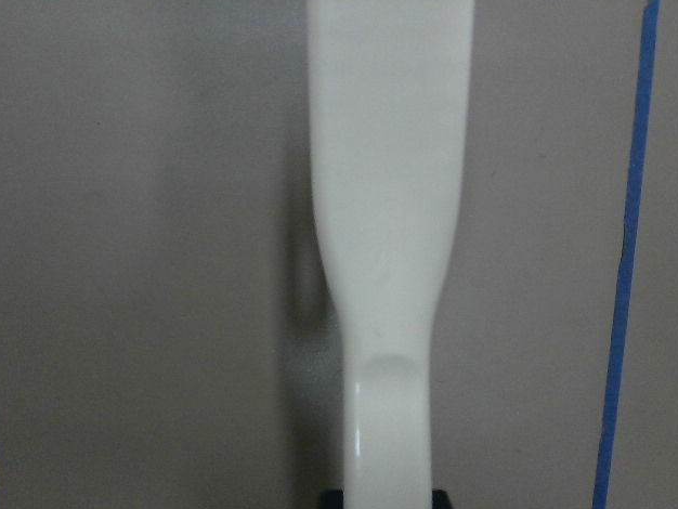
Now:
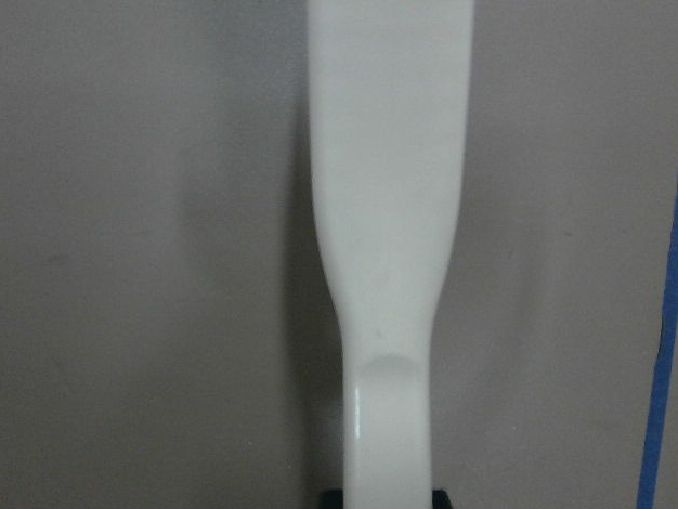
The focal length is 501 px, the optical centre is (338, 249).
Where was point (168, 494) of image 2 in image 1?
[204, 398]
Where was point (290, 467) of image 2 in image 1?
[310, 369]
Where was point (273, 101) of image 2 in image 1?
[281, 44]
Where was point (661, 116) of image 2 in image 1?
[621, 48]
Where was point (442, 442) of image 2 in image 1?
[440, 342]
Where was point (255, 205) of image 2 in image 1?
[269, 139]
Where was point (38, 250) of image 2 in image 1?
[77, 187]
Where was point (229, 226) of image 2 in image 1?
[246, 159]
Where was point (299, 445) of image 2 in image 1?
[317, 350]
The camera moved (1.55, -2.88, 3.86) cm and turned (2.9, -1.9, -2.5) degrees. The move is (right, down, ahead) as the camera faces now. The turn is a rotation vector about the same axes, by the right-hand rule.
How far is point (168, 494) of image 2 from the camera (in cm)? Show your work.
Match in image 1: (204, 398)
Lens distortion: small
Corrected for the turn = (204, 398) rotated by (-2.9, 1.9, 2.5) degrees = (213, 419)
Disparity in y = 419 - 494 = -75 px
Pixels from centre = 419 - 249 = 170 px
Depth = (focal length · move down - pixels from centre · move ahead) / disparity = (501 · (-2.88) - 170 · 3.86) / (-75) = (-1442.88 - 656.2) / (-75) = -2099.08 / (-75) = 28.0 cm
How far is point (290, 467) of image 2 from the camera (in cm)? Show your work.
Match in image 1: (310, 369)
Lens distortion: small
Corrected for the turn = (310, 369) rotated by (-2.9, 1.9, 2.5) degrees = (321, 395)
Disparity in y = 395 - 467 = -72 px
Pixels from centre = 395 - 249 = 146 px
Depth = (focal length · move down - pixels from centre · move ahead) / disparity = (501 · (-2.88) - 146 · 3.86) / (-72) = (-1442.88 - 563.56) / (-72) = -2006.44 / (-72) = 27.9 cm
